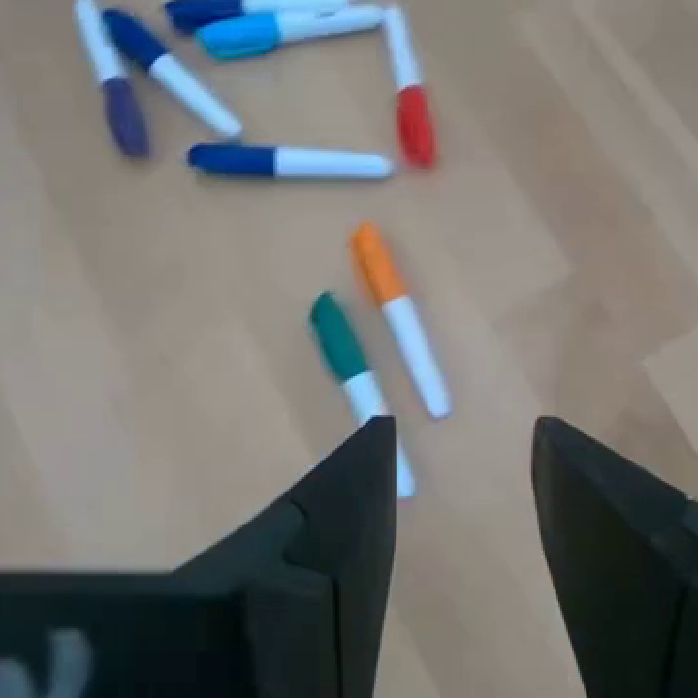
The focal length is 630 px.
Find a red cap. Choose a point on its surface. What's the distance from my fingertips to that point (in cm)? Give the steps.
Where the fingertips would meet: pixel (470, 455), depth ≈ 10.9 cm
Red cap: pixel (415, 123), depth ≈ 28.8 cm
Forward = object depth − fingertip depth = 28.8 − 10.9 = 17.9 cm
Right of the fingertips ≈ -0.7 cm
Down from the fingertips ≈ -12.1 cm
Distance = √(forward² + right² + down²) = √(17.9² + (-0.7)² + (-12.1)²) = 21.6 cm
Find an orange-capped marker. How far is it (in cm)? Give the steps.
Location: (377, 268)
Edge pixels: (358, 229), (446, 415)
Apparent size = √((446 − 358)² + (415 − 229)²) = 206 px
Physical size ≈ 8.8 cm
Depth = focal length × physical size / apparent size = 630 × 8.8 / 206 = 26.9 cm
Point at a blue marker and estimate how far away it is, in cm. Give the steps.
Location: (239, 161)
Edge pixels: (188, 159), (392, 165)
Apparent size = √((392 − 188)² + (165 − 159)²) = 204 px
Physical size ≈ 8.9 cm
Depth = focal length × physical size / apparent size = 630 × 8.9 / 204 = 27.5 cm
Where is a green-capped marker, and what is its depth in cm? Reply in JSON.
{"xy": [328, 320], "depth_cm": 25.8}
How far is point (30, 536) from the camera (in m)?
0.235
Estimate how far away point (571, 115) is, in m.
0.309
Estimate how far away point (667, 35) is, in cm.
32.9
